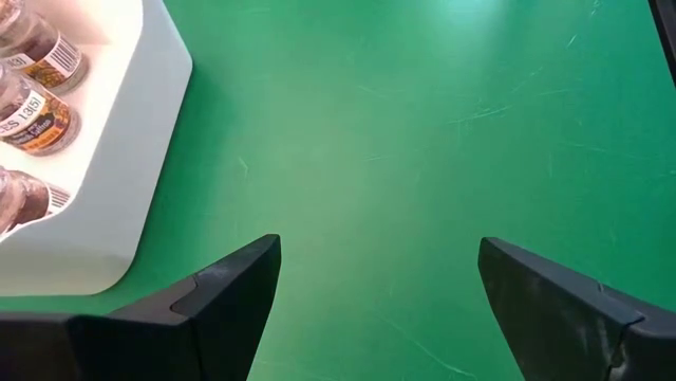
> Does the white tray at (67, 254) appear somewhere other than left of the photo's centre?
no
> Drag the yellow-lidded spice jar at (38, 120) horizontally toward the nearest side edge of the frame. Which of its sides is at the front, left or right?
left
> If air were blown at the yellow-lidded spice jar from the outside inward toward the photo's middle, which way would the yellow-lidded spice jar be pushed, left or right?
right
